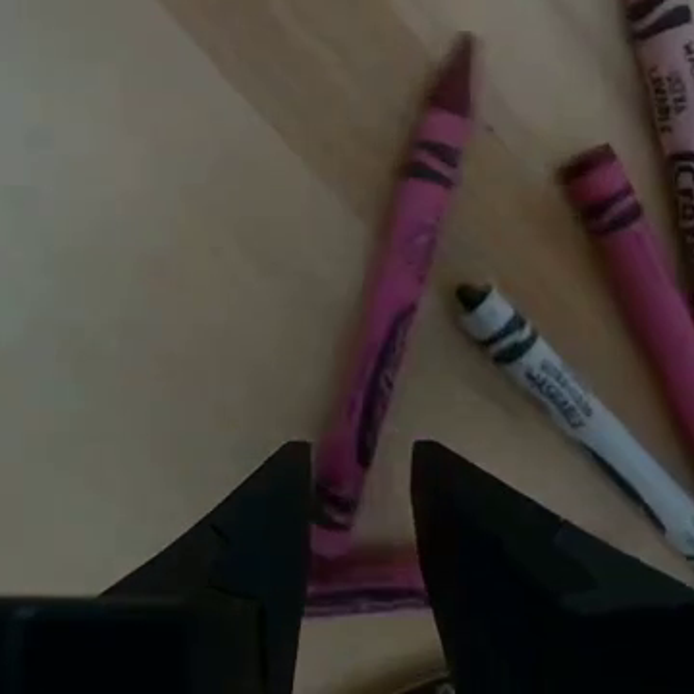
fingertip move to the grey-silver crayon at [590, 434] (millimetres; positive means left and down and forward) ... [-41, -2, 5]
